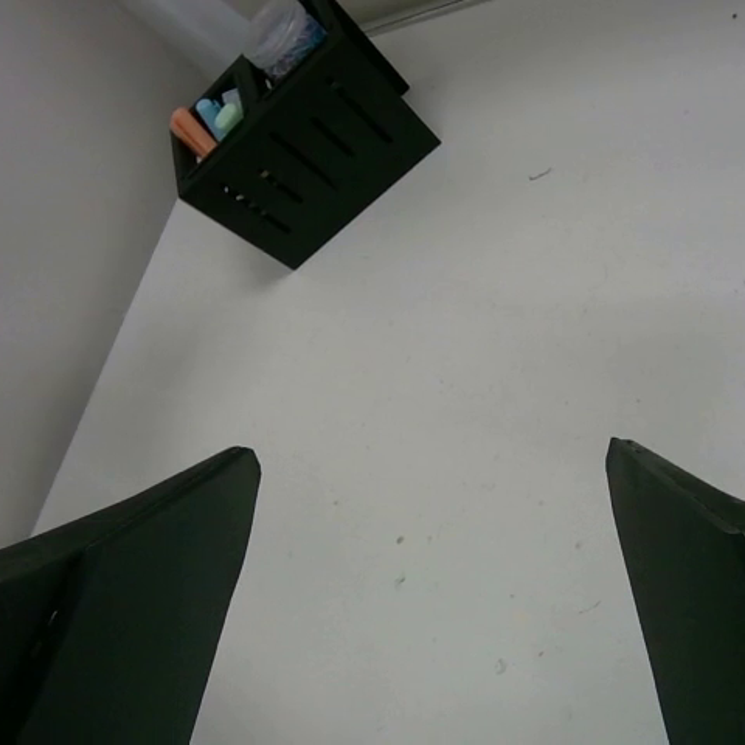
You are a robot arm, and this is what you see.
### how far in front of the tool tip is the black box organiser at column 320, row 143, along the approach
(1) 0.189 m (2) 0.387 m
2

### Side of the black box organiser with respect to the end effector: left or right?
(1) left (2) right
1

